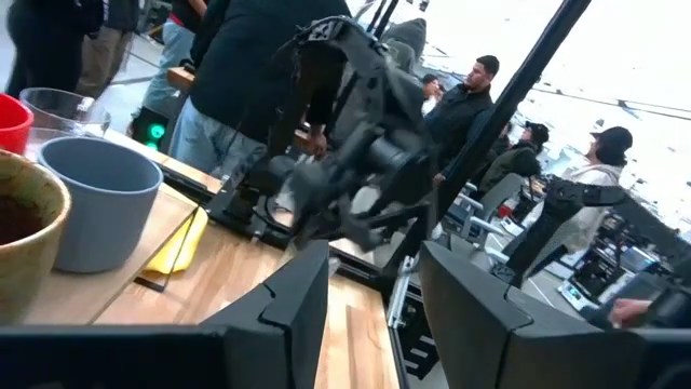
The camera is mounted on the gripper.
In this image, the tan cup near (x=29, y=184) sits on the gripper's left.
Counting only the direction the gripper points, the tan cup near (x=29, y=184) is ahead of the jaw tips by 10.2 cm.
